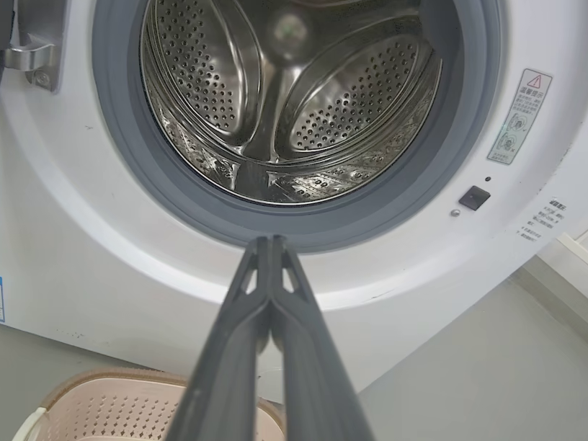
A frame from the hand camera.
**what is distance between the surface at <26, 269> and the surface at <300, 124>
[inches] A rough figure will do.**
about 21 inches

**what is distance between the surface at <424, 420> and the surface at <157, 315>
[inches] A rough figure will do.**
about 24 inches

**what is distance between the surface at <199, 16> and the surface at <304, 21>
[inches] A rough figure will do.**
about 7 inches

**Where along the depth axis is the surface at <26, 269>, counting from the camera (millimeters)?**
about 408 millimeters

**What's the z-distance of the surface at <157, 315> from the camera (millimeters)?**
about 451 millimeters

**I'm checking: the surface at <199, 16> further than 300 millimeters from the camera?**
yes

